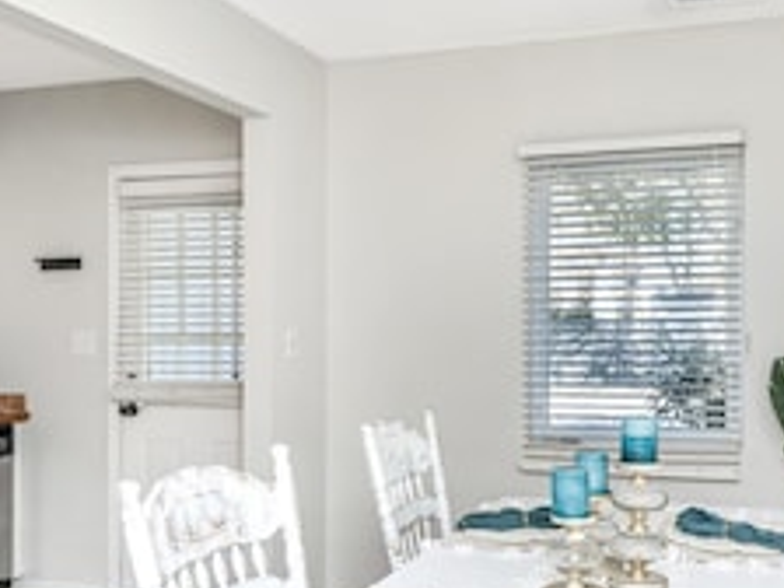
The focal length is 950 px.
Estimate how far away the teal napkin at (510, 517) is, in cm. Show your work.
Endpoints: (455, 522), (555, 522)
Real size ≈ 28.3 cm
Apparent size = 555 - 455 = 100 px
Depth = focal length · real size / apparent size = 950 · 28.3 / 100 = 268.9 cm
